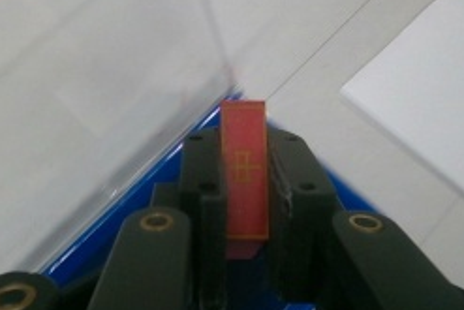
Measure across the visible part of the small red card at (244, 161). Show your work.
Physical size ≈ 4.2 cm
Endpoints: (244, 100), (244, 258)
Size in pixels = 258 - 100 = 158 px
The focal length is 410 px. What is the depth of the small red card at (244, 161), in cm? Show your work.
Distance from the camera = focal length × physical size / size in pixels = 410 × 4.2 / 158 = 10.9 cm
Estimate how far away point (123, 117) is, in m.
0.187
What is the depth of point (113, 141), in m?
0.184
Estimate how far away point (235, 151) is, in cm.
10.7
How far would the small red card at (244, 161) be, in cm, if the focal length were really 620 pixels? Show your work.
Distance from the camera = focal length × physical size / size in pixels = 620 × 4.2 / 158 = 16.5 cm
